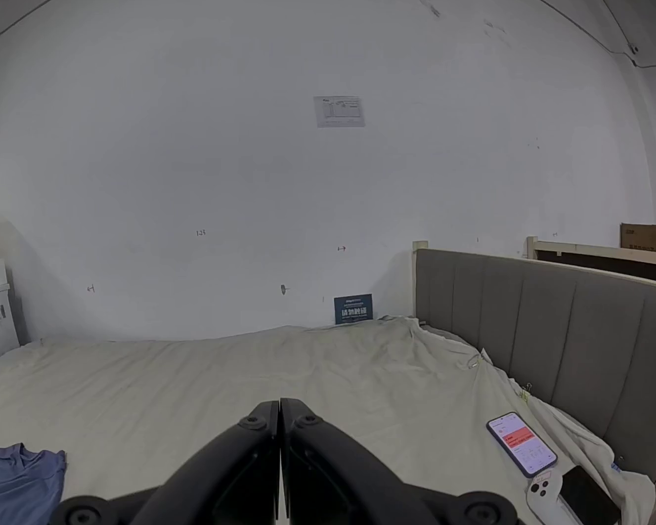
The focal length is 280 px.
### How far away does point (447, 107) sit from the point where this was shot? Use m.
1.271

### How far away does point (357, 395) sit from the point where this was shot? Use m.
0.623

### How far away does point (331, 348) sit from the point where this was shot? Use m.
0.928

